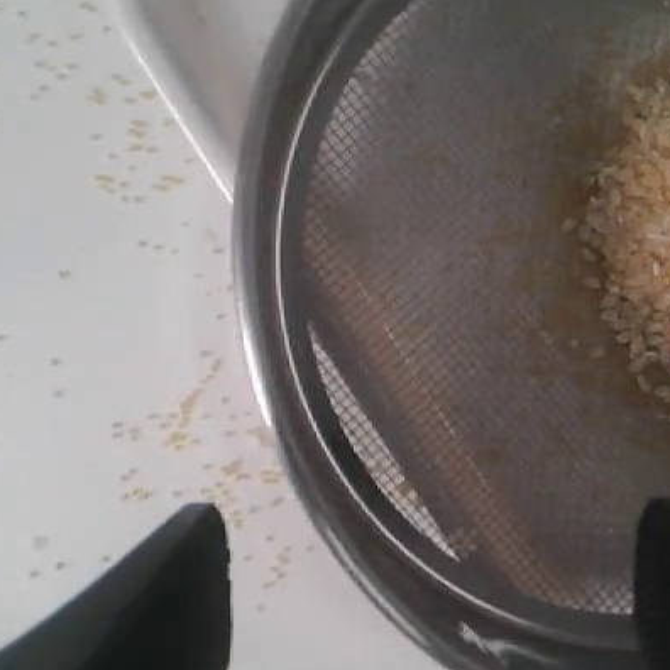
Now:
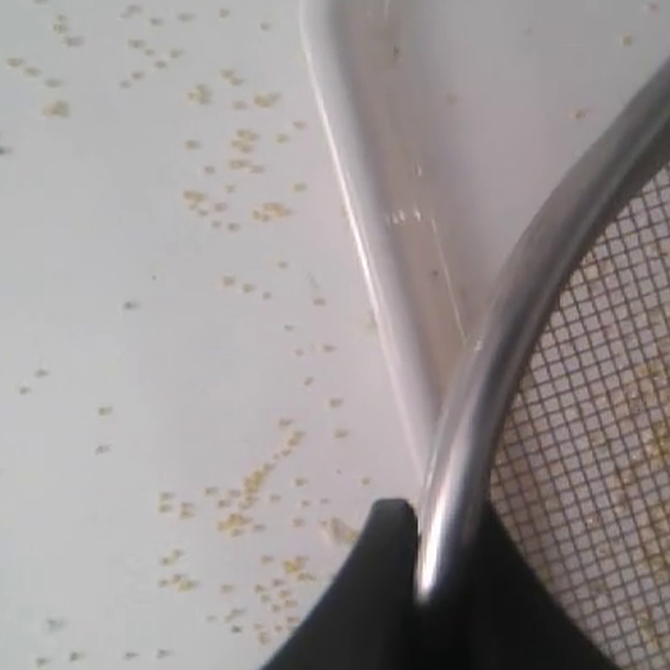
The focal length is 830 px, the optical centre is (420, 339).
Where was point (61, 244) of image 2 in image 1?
[2, 232]
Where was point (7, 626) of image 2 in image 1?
[4, 544]
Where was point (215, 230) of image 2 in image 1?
[125, 204]
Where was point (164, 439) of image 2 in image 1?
[109, 378]
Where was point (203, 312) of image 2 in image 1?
[126, 272]
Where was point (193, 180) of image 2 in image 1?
[101, 165]
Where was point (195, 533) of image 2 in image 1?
[145, 451]
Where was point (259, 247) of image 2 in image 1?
[163, 214]
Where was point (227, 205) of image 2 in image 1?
[131, 182]
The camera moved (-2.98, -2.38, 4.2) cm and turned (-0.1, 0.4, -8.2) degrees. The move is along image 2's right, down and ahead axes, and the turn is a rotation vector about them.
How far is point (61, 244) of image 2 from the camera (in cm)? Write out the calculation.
Match in image 1: (2, 232)
Lens distortion: small
With the camera's turn undone = (2, 232) rotated by (0.1, -0.4, 8.2) degrees = (14, 171)
Shift in y = 171 - 244 = -73 px
Pixels from centre = 171 - 339 = -168 px
Depth = (focal length * move down - pixels from centre * move ahead) / shift = (830 * (-2.38) - (-168) * 4.2) / (-73) = (-1975.4 - (-705.6)) / (-73) = -1269.8 / (-73) = 17.4 cm
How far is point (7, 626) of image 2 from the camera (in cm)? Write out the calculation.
Match in image 1: (4, 544)
Lens distortion: small
With the camera's turn undone = (4, 544) rotated by (0.1, -0.4, 8.2) degrees = (-28, 481)
Shift in y = 481 - 626 = -145 px
Pixels from centre = 481 - 339 = 142 px
Depth = (focal length * move down - pixels from centre * move ahead) / shift = (830 * (-2.38) - 142 * 4.2) / (-145) = (-1975.4 - 596.4) / (-145) = -2571.8 / (-145) = 17.7 cm
